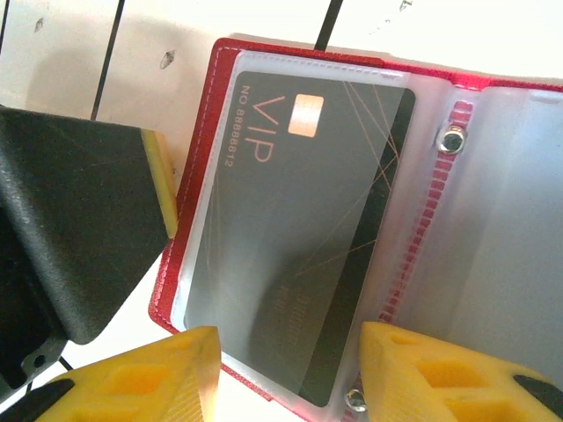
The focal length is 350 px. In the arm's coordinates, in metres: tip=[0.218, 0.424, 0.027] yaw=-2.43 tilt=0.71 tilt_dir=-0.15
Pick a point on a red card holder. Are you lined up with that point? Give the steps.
Red card holder: pixel (198, 251)
Where the gripper would land if lowered vertically: (304, 333)
Offset right in the image ≈ -0.039 m
Offset up in the image ≈ 0.023 m
Image right, in the arm's axes = (cos(yaw), sin(yaw)) = (cos(-2.43), sin(-2.43)) = (-0.757, -0.653)
Image up, in the arm's axes = (-sin(yaw), cos(yaw)) = (0.653, -0.757)
Move = offset right * image right + offset up * image up = -0.039 * (-0.757, -0.653) + 0.023 * (0.653, -0.757) = (0.045, 0.008) m
New position = tip + move = (0.218, 0.424) + (0.045, 0.008) = (0.263, 0.432) m
Distance to move = sqrt(0.045^2 + 0.008^2) = 0.046 m
Lined up (within 0.02 m)? 0.046 >= 0.02, so no
